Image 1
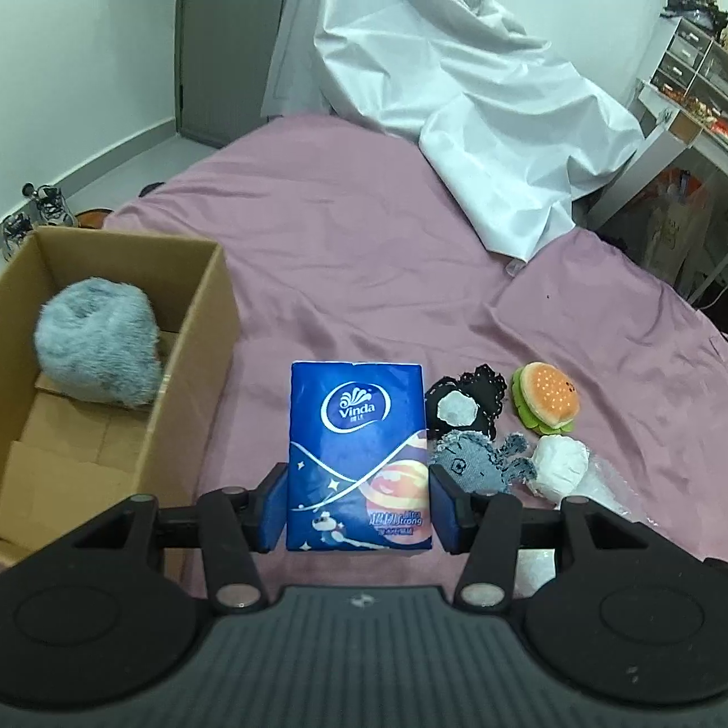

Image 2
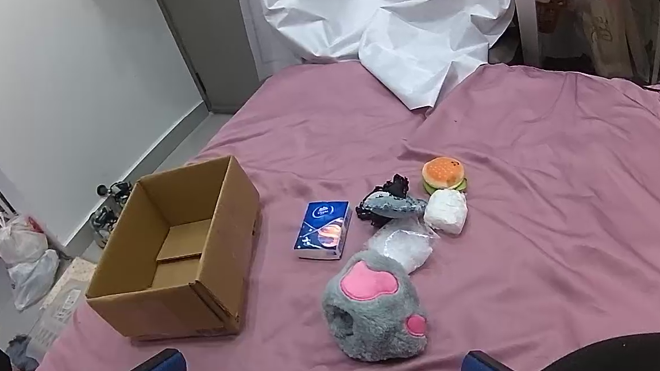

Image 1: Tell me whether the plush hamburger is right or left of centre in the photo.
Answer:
Right
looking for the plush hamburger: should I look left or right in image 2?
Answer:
Right
